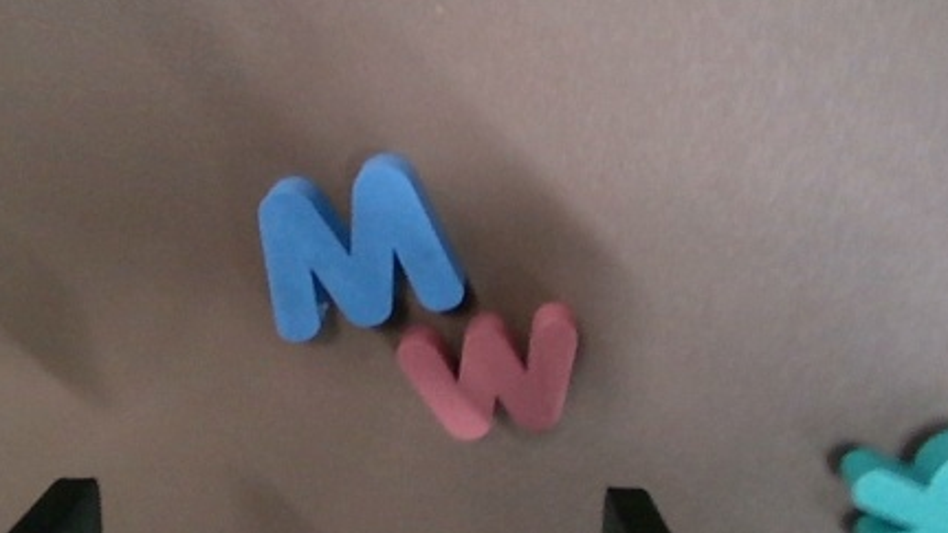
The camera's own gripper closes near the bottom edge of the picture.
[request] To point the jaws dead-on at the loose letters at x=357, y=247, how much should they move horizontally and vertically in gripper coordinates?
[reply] right by 0.001 metres, then up by 0.054 metres
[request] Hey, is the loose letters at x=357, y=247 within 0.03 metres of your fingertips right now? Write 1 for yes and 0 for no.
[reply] 0
